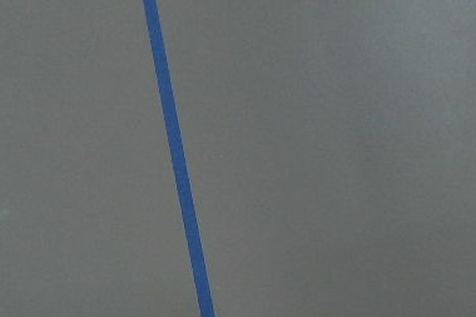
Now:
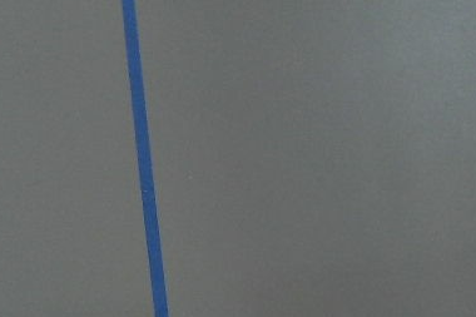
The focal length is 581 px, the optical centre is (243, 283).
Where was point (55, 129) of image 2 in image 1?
[87, 116]
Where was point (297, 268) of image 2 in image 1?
[334, 240]
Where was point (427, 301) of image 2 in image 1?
[464, 265]
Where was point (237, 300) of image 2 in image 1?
[277, 274]
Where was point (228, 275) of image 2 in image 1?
[267, 250]
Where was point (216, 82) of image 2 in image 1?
[241, 60]
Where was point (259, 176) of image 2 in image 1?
[291, 151]
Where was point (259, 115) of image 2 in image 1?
[287, 91]
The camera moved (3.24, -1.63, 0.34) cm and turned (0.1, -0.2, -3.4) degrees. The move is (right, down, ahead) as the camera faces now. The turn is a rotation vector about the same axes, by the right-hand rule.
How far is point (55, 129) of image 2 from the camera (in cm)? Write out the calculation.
Match in image 1: (87, 116)
Lens distortion: small
With the camera's turn undone = (87, 116) rotated by (-0.1, 0.2, 3.4) degrees = (99, 108)
Disparity in x = 99 - 55 = 44 px
Pixels from centre = 99 - 243 = -144 px
Depth = (focal length * move right - pixels from centre * move ahead) / disparity = (581 * 3.24 - (-144) * 0.34) / 44 = (1882.44 - (-48.96)) / 44 = 1931.4 / 44 = 43.9 cm
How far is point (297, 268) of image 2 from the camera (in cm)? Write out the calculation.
Match in image 1: (334, 240)
Lens distortion: small
With the camera's turn undone = (334, 240) rotated by (-0.1, 0.2, 3.4) degrees = (338, 247)
Disparity in x = 338 - 297 = 41 px
Pixels from centre = 338 - 243 = 95 px
Depth = (focal length * move right - pixels from centre * move ahead) / disparity = (581 * 3.24 - 95 * 0.34) / 41 = (1882.44 - 32.3) / 41 = 1850.14 / 41 = 45.1 cm
